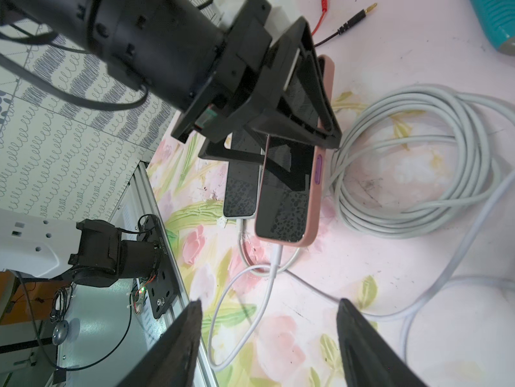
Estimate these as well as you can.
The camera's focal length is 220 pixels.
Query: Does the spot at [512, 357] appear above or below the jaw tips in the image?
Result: Below
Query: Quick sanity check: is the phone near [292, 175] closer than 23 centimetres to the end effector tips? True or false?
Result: True
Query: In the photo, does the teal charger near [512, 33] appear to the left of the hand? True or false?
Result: False
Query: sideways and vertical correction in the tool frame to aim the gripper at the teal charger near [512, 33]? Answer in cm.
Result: right: 18.5 and up: 11.3
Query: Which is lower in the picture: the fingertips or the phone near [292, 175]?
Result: The fingertips
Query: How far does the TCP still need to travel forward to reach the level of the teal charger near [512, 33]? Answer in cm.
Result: 13.4
